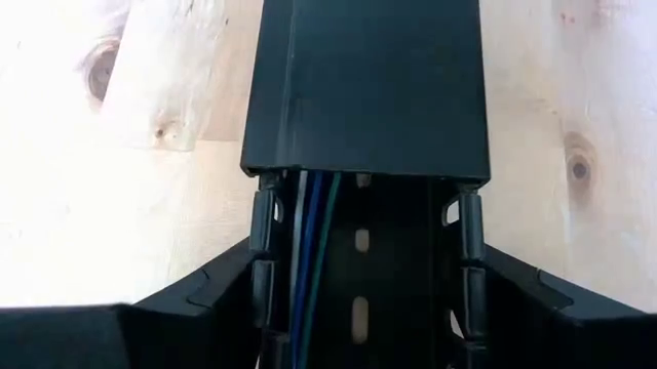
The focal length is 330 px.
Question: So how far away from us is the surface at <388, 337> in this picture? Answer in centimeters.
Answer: about 9.2 cm

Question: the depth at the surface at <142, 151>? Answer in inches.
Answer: about 4.6 in

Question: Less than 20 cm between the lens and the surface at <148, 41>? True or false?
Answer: true

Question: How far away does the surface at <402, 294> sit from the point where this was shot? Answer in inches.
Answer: about 3.6 in

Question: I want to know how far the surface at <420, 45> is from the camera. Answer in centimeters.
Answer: about 7.8 cm

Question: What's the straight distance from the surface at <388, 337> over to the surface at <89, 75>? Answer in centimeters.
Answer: about 14.3 cm

